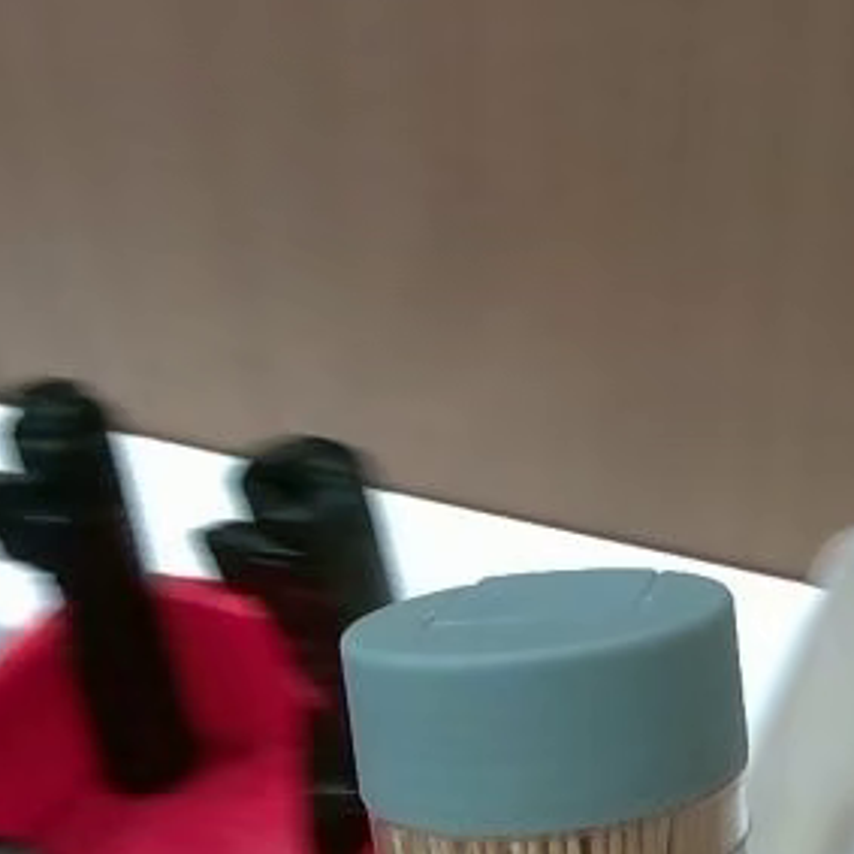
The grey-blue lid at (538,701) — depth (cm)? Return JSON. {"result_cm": 11.8}
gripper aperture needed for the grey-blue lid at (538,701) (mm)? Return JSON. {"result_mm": 42}
